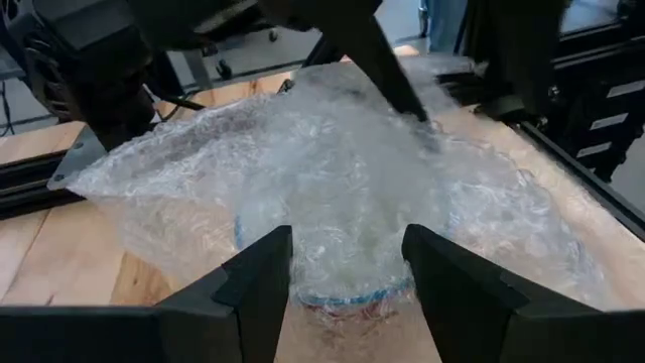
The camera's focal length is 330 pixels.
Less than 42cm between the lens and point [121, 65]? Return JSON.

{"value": true}

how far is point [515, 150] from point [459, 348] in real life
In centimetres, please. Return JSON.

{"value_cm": 25.3}

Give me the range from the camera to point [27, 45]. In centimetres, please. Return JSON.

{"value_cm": 23.5}

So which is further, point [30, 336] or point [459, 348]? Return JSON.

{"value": "point [459, 348]"}

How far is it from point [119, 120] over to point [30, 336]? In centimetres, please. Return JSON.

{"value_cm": 30.2}

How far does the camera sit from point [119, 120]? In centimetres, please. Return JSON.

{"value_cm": 28.6}

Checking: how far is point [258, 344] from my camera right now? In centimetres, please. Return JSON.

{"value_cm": 6.9}

